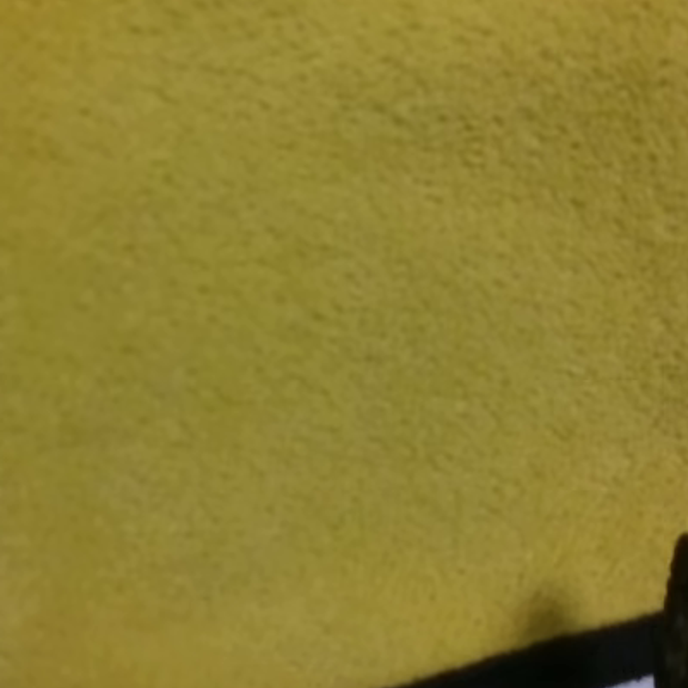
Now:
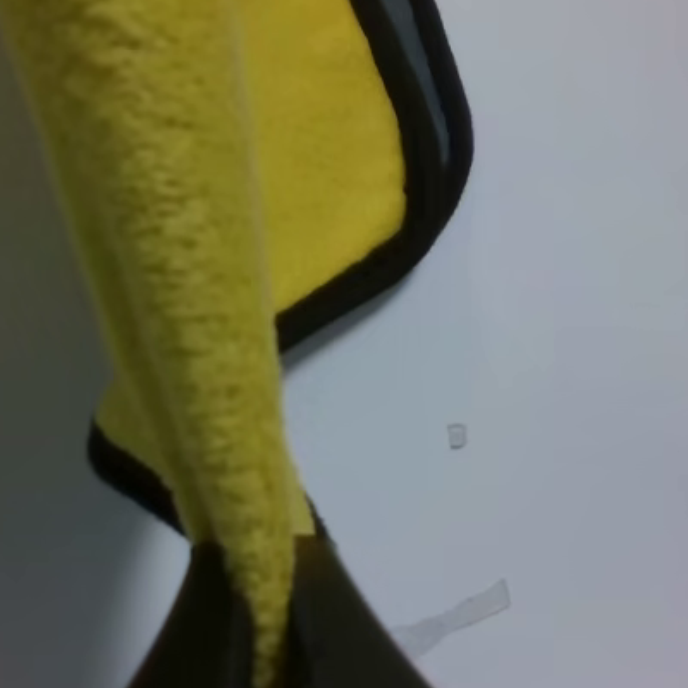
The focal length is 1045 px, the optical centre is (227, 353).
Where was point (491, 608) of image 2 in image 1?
out of view
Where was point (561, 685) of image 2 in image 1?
out of view
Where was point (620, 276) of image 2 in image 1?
out of view
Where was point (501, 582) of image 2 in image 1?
out of view
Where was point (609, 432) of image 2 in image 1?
out of view
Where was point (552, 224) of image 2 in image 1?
out of view
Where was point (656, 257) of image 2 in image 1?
out of view
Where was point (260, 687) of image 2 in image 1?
on the gripper
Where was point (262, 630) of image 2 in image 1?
on the gripper
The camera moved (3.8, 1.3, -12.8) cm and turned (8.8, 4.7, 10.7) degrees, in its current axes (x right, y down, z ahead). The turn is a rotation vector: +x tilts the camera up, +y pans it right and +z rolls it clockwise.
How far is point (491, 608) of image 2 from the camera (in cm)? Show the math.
Same point in image 1: out of view, so can't triangulate
Estimated depth ≈ 30.1 cm
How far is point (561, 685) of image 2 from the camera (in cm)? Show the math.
Same point in image 1: out of view, so can't triangulate
Estimated depth ≈ 30.8 cm
